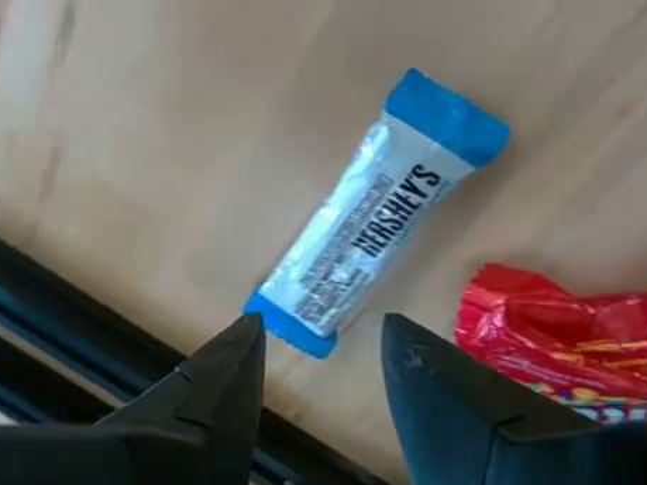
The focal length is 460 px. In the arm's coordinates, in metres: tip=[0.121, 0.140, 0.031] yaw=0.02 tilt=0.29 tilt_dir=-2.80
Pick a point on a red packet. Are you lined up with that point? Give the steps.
Red packet: pixel (602, 337)
Going straight down, the gripper lands at: (350, 273)
Gap right in the image ≈ 0.070 m
Gap up in the image ≈ -0.008 m
Image right, in the arm's axes = (cos(yaw), sin(yaw)) = (cos(0.02), sin(0.02)) = (1.000, 0.020)
Image up, in the arm's axes = (-sin(yaw), cos(yaw)) = (-0.020, 1.000)
Move = gap right * image right + gap up * image up = 0.070 * (1.000, 0.020) + (-0.008) * (-0.020, 1.000) = (0.070, -0.007) m
Goal = tip + move = (0.121, 0.140) + (0.070, -0.007) = (0.191, 0.133) m
Distance to move = sqrt(0.070^2 + (-0.007)^2) = 0.070 m
Lined up (within 0.02 m)? 0.070 >= 0.02, so no
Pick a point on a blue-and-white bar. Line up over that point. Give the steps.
Blue-and-white bar: pixel (375, 212)
Going straight down, the gripper lands at: (350, 273)
Gap right in the image ≈ 0.005 m
Gap up in the image ≈ 0.021 m
Image right, in the arm's axes = (cos(yaw), sin(yaw)) = (cos(0.02), sin(0.02)) = (1.000, 0.020)
Image up, in the arm's axes = (-sin(yaw), cos(yaw)) = (-0.020, 1.000)
Move = gap right * image right + gap up * image up = 0.005 * (1.000, 0.020) + 0.021 * (-0.020, 1.000) = (0.005, 0.021) m
Goal = tip + move = (0.121, 0.140) + (0.005, 0.021) = (0.126, 0.161) m
Distance to move = sqrt(0.005^2 + 0.021^2) = 0.022 m
Lined up already (within 0.02 m)? 0.022 >= 0.02, so no
